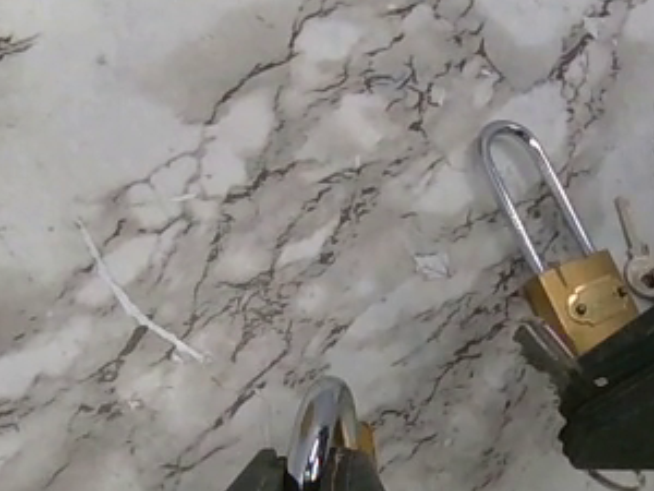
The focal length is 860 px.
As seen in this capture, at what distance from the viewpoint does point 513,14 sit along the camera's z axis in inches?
11.41

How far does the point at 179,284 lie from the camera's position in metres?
0.204

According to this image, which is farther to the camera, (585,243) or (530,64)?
(530,64)

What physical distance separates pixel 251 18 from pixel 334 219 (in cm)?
6.2

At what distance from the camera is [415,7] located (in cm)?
27.2

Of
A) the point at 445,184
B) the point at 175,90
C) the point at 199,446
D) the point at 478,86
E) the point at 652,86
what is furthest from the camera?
the point at 652,86

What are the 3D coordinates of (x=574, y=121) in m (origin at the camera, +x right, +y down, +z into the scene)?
(0.080, -0.040, 0.282)

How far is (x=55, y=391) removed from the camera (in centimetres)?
18.2

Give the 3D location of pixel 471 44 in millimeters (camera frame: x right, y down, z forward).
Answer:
(45, -62, 276)

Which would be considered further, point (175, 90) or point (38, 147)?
point (175, 90)

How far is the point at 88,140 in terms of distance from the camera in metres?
0.210

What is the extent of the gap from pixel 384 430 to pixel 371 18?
0.125m

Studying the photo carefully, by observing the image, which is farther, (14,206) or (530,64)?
(530,64)

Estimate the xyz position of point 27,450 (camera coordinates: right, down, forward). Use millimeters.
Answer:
(-62, 43, 175)

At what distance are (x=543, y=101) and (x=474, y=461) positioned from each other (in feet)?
0.405

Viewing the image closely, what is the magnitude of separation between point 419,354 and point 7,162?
4.32 inches

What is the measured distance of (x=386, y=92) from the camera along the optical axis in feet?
0.834

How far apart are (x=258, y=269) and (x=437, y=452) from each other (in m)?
0.064

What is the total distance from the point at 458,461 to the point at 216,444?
64mm

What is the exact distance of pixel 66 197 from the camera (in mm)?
202

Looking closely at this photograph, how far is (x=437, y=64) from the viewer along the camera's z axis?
0.266m

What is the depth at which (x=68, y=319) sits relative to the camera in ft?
0.623

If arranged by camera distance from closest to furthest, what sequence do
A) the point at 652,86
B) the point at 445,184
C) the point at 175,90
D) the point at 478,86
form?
the point at 175,90, the point at 445,184, the point at 478,86, the point at 652,86
